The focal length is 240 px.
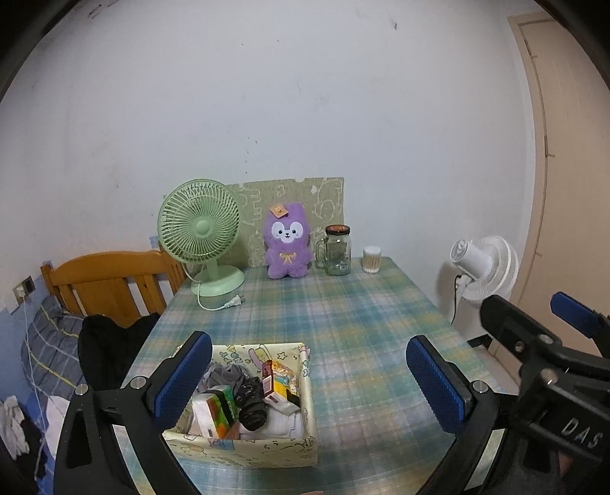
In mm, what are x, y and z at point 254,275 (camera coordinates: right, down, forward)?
(-172, 27, 740)

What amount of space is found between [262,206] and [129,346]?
0.77 meters

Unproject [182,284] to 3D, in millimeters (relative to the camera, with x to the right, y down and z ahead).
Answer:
(-415, 59, 699)

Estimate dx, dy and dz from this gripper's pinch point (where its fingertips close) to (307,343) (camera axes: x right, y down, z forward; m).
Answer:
(0.000, 0.120, 0.325)

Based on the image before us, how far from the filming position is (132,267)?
27.76 inches

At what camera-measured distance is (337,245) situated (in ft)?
2.23

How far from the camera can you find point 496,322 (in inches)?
3.42

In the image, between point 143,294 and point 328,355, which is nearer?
point 328,355

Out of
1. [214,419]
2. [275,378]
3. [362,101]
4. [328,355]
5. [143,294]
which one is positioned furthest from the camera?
[143,294]

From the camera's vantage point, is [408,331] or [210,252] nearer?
[408,331]

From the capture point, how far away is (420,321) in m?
0.48

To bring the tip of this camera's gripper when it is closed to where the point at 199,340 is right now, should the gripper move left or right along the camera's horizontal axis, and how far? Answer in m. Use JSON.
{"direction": "left", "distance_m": 0.051}

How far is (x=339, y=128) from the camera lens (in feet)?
2.10

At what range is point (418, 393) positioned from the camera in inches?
12.51

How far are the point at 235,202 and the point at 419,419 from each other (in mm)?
599

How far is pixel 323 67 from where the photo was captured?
21.23 inches

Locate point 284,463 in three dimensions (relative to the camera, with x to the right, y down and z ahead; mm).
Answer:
(-27, 237, 207)

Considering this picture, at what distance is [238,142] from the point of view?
625mm

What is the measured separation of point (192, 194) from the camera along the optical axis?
48.3 centimetres

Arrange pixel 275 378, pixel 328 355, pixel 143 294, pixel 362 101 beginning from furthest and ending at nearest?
pixel 143 294 > pixel 362 101 > pixel 328 355 > pixel 275 378

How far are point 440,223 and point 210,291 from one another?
857mm

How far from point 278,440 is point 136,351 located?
83.0 cm

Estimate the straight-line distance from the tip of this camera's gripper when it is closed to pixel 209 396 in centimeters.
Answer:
18.0

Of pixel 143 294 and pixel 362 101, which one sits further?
pixel 143 294

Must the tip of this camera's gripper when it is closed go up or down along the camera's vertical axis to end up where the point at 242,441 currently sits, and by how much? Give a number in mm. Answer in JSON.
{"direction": "down", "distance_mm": 142}

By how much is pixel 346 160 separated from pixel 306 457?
74.6cm

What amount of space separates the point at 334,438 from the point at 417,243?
76.0cm
